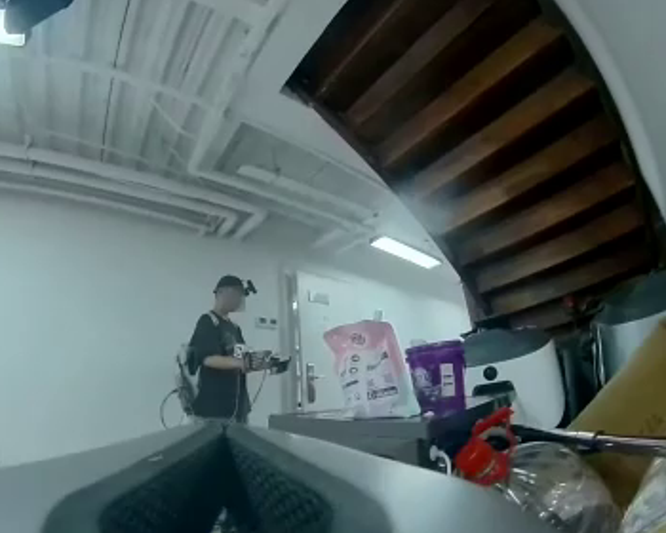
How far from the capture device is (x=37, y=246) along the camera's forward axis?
133.7 centimetres

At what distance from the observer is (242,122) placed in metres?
1.74

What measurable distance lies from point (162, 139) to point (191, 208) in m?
0.57

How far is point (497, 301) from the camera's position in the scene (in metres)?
2.17

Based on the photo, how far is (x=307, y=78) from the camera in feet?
5.23

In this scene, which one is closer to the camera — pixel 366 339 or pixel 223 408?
pixel 366 339

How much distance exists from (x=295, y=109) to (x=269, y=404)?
216.5cm

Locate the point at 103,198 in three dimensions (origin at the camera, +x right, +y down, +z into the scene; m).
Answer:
(-1.684, -0.557, 1.676)

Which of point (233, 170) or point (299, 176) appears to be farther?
point (299, 176)

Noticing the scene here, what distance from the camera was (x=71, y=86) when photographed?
113.3 centimetres

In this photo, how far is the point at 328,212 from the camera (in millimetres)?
2535

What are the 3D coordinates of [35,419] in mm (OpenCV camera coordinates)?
(-1754, 987, 990)

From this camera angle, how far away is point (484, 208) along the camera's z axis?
1.74m

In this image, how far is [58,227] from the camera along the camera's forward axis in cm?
148.8

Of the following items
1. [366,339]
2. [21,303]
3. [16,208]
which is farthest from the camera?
[16,208]

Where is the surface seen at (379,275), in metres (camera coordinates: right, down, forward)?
(0.591, 0.106, 3.787)

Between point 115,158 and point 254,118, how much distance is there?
1244 millimetres

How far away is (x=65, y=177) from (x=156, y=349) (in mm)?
1439

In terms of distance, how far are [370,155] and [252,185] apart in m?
0.85

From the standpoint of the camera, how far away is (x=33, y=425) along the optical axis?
967 mm

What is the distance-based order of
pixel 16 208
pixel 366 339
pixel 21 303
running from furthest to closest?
pixel 16 208
pixel 21 303
pixel 366 339

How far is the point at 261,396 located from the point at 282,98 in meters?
2.14
